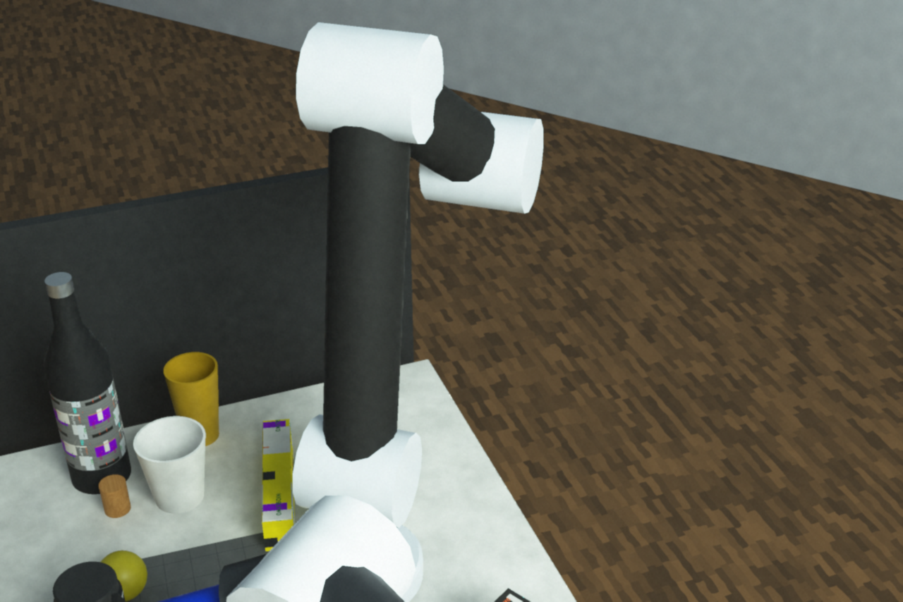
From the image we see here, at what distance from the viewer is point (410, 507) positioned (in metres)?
1.303

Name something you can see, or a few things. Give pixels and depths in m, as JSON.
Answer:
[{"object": "cylinder", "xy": [114, 496], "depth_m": 1.439}, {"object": "box", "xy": [277, 481], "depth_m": 1.436}]

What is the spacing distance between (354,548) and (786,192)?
2.973 m

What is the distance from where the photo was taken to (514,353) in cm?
291.8

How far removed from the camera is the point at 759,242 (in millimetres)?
3364

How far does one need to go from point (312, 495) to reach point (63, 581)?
10.39 inches

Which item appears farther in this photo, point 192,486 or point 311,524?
point 192,486

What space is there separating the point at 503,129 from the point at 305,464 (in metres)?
0.411

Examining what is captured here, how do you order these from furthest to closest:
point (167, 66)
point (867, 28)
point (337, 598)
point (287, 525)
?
point (167, 66) > point (867, 28) > point (287, 525) > point (337, 598)

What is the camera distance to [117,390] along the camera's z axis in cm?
168.4

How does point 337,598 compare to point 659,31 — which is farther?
point 659,31

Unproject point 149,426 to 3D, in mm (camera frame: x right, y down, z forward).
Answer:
(-375, 155, 1458)

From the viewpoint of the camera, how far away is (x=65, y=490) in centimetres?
149.9

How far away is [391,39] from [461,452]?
65.3 centimetres

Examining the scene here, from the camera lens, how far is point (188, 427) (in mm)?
1472

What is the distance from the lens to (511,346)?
115.85 inches

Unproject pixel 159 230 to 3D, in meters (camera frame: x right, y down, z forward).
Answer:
(-0.391, -0.094, 1.576)

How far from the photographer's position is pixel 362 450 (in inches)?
48.51
